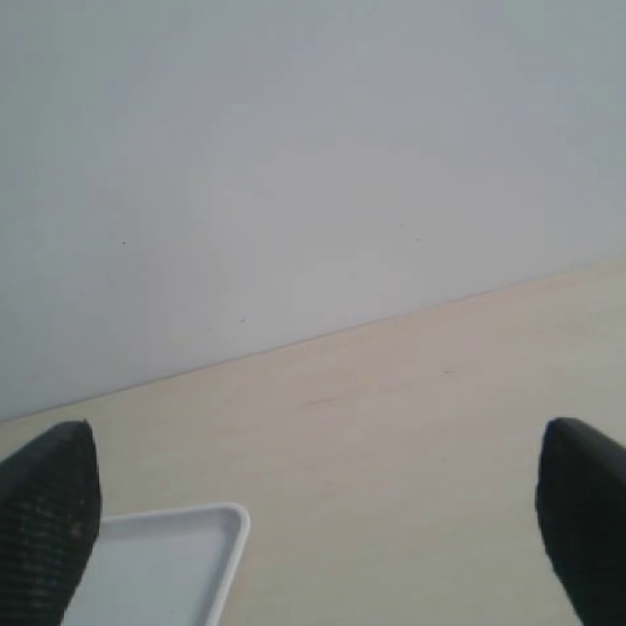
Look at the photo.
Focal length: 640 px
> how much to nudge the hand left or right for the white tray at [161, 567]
It comes to 0.104 meters left.
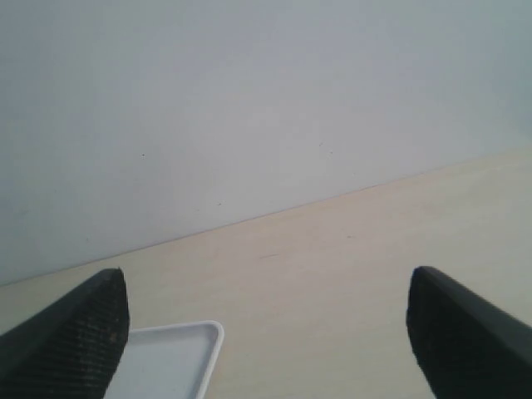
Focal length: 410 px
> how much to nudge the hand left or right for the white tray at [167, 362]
It comes to 0.104 meters left.
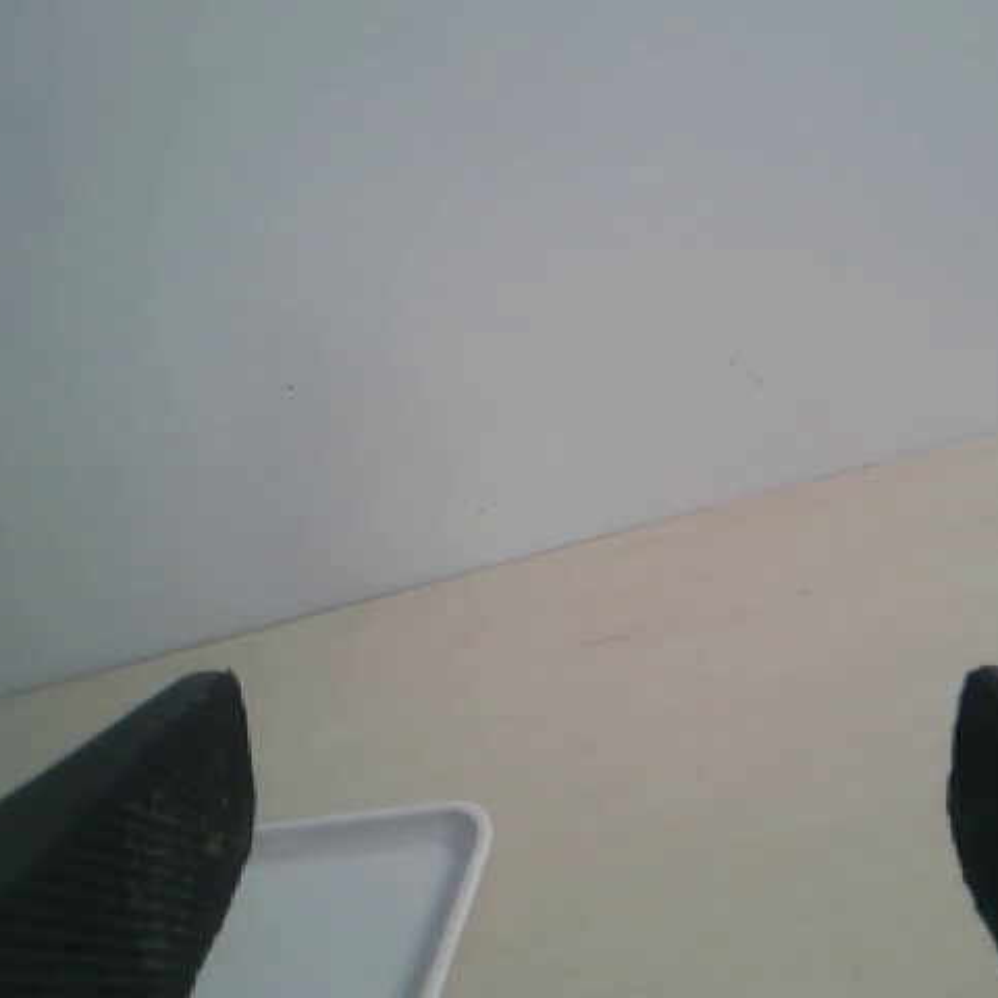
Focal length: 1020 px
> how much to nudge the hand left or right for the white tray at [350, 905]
It comes to 0.104 meters left.
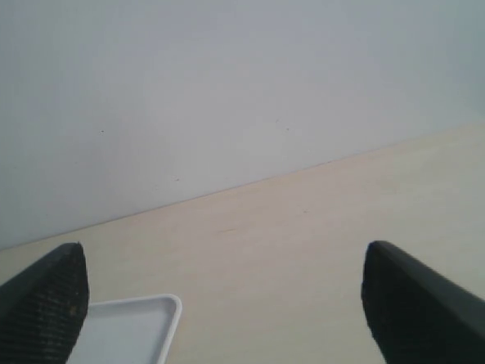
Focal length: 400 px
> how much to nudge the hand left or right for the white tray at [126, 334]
It comes to 0.104 meters left.
